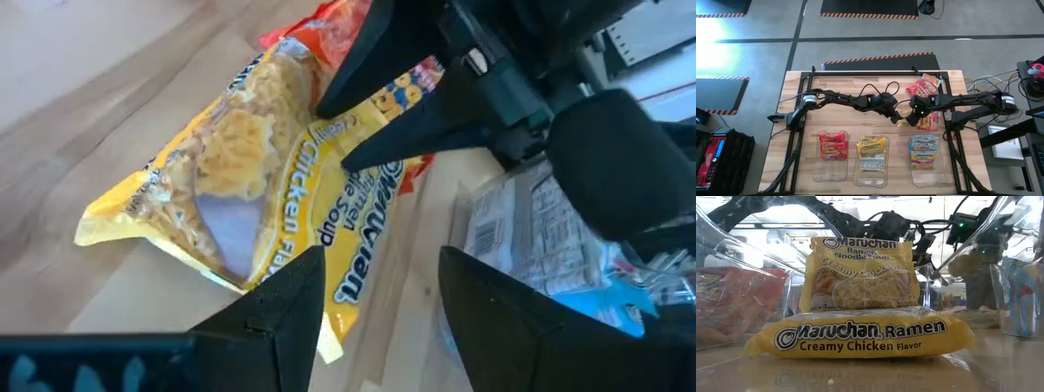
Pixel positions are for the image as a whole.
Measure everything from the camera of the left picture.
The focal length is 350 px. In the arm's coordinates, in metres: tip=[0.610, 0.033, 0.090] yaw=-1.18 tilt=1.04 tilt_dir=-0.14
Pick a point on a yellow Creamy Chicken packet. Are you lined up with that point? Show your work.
Yellow Creamy Chicken packet: at (250, 196)
Spot straight below the gripper: (258, 303)
Offset right in the image: about -0.029 m
Offset up in the image: about 0.030 m
Image right, in the arm's axes = (cos(yaw), sin(yaw)) = (cos(-1.18), sin(-1.18)) = (0.381, -0.925)
Image up, in the arm's axes = (-sin(yaw), cos(yaw)) = (0.925, 0.381)
Move = offset right * image right + offset up * image up = -0.029 * (0.381, -0.925) + 0.030 * (0.925, 0.381) = (0.017, 0.038) m
Target = tip + move = (0.610, 0.033) + (0.017, 0.038) = (0.627, 0.071) m
Distance to move = sqrt(0.017^2 + 0.038^2) = 0.042 m
Lined up (within 0.02 m)? 0.042 >= 0.02, so no
